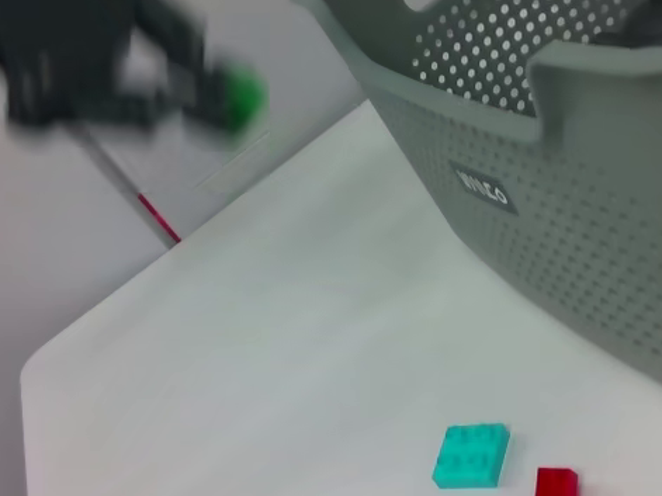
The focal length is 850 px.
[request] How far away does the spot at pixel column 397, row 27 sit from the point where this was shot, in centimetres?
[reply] 53.7 centimetres
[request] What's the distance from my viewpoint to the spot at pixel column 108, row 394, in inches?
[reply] 26.7 inches
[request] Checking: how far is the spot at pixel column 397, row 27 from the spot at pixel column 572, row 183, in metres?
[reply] 0.267 metres
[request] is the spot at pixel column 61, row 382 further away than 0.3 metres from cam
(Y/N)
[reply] Y
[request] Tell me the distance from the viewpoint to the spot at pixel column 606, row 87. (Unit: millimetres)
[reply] 236 millimetres
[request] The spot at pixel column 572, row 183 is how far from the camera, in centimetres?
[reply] 30.0 centimetres
